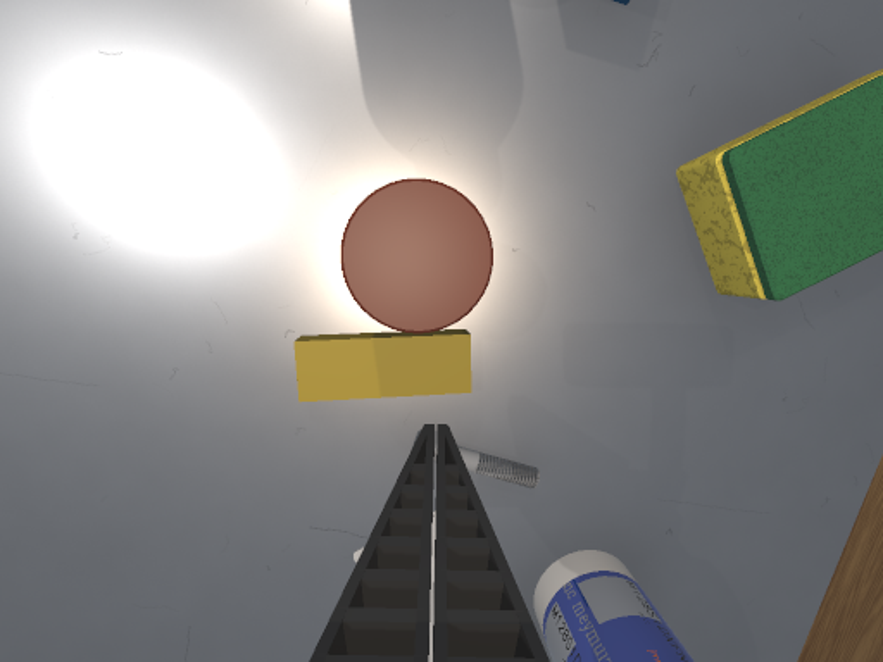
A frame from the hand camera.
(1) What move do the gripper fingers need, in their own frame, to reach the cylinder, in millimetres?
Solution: 5 mm to the left / 43 mm up / 21 mm forward
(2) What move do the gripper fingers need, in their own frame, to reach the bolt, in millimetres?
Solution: 27 mm to the right / 67 mm down / 54 mm forward
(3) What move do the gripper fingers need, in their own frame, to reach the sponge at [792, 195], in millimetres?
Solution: 133 mm to the right / 48 mm up / 79 mm forward
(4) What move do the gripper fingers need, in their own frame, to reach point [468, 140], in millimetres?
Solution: 12 mm to the right / 64 mm up / 109 mm forward
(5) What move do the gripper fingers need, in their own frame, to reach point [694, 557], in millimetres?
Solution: 134 mm to the right / 132 mm down / 54 mm forward
